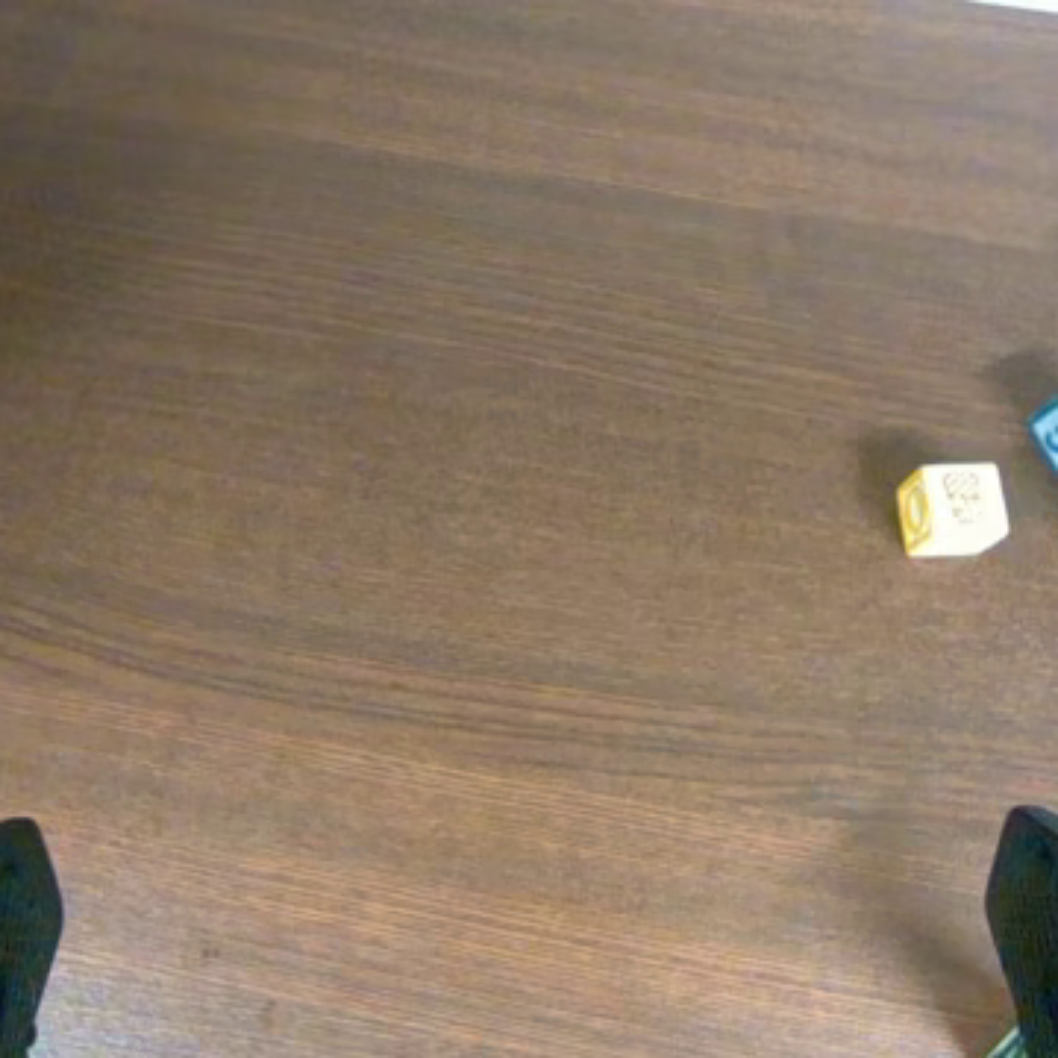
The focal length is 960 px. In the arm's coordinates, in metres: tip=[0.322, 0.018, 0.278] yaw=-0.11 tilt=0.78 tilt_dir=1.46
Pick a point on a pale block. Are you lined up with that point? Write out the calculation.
Pale block: at (950, 506)
Going straight down, the gripper lands at: (529, 859)
Error right in the picture ≈ 0.167 m
Error up in the picture ≈ 0.132 m
Picture right, in the arm's axes = (cos(yaw), sin(yaw)) = (cos(-0.11), sin(-0.11)) = (0.994, -0.110)
Picture up, in the arm's axes = (-sin(yaw), cos(yaw)) = (0.110, 0.994)
Move = error right × picture right + error up × picture up = 0.167 × (0.994, -0.110) + 0.132 × (0.110, 0.994) = (0.181, 0.113) m
Target = tip + move = (0.322, 0.018) + (0.181, 0.113) = (0.503, 0.131) m
Length of the move = √(0.181² + 0.113²) = 0.213 m
Lined up (within 0.02 m)? 0.213 ≥ 0.02, so no
